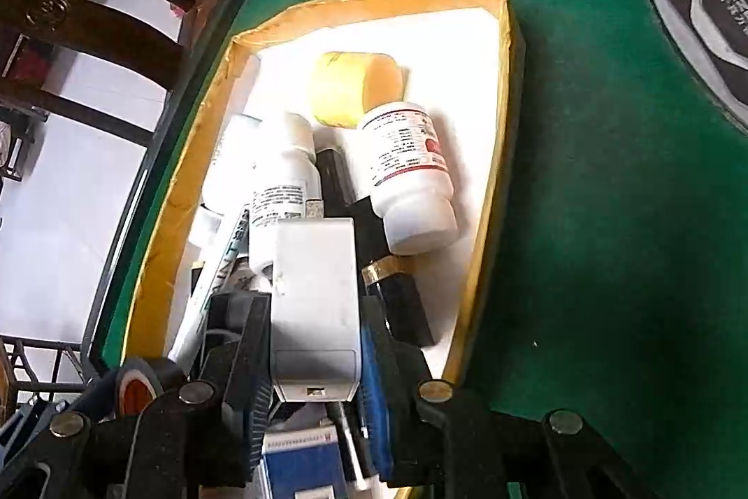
In a NumPy image array indexed as img[row, col] with row 0 at the top, is the row index of the white pill bottle at (412, 181) larger than that of the flat white power bank?
=> no
A time-of-flight sensor at the camera times light round trips. Which gives the longer round trip: the white pill bottle at (412, 181) or the flat white power bank?
=> the white pill bottle
Adding atmospheric haze in post, where far objects fade toward gray, which of the flat white power bank or the white pill bottle at (412, 181) would fade more toward gray?
=> the white pill bottle
